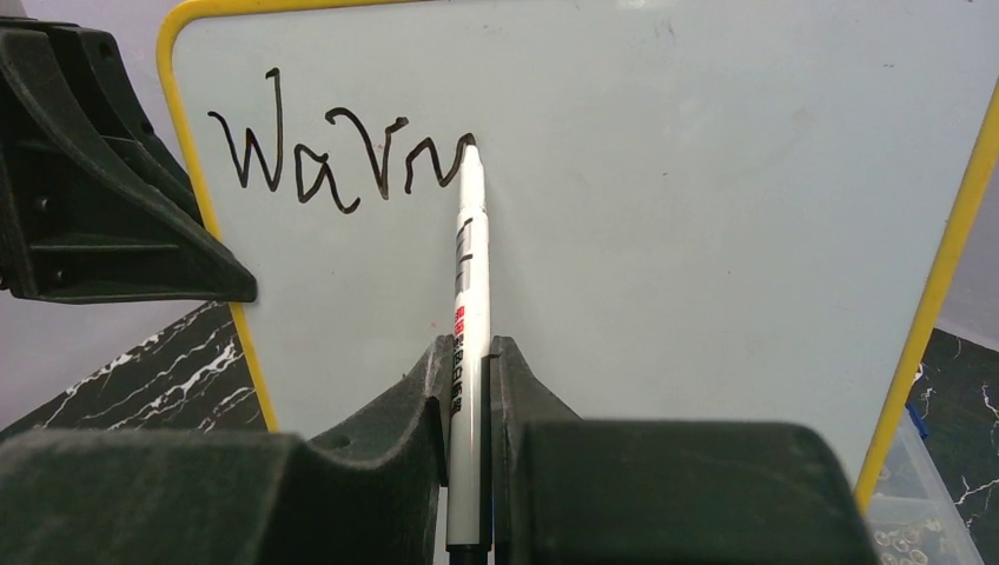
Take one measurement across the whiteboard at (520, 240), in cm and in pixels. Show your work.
Physical size: about 26.6 cm
Edge pixels: (222, 240), (940, 240)
Size in pixels = 940 - 222 = 718 px
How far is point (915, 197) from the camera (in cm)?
15.5
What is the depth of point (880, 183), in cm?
15.5
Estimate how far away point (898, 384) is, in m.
0.182
